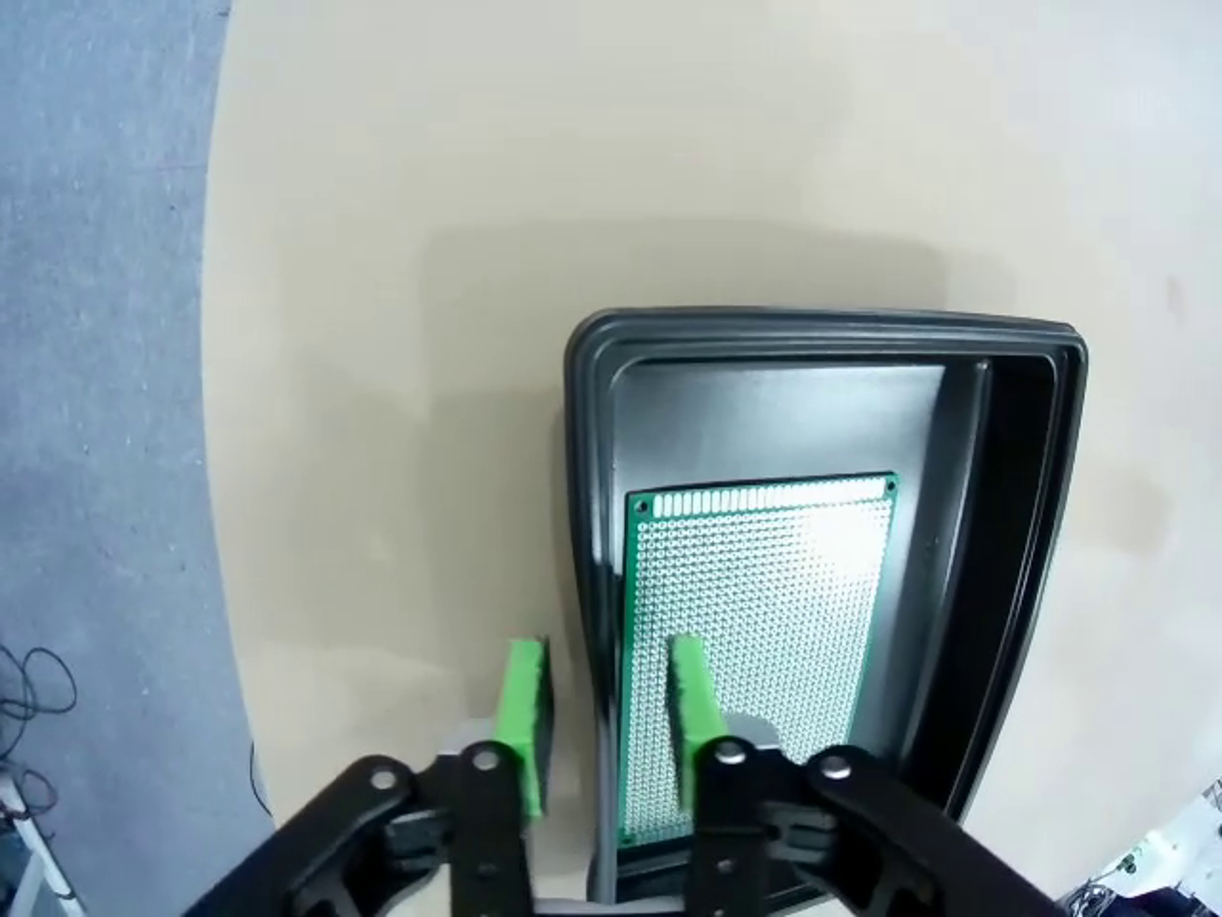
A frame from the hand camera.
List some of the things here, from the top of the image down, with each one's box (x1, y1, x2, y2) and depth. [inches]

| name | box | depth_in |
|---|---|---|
| black plastic tray | [565, 308, 1086, 904] | 7.0 |
| green perforated circuit board | [619, 474, 899, 846] | 7.0 |

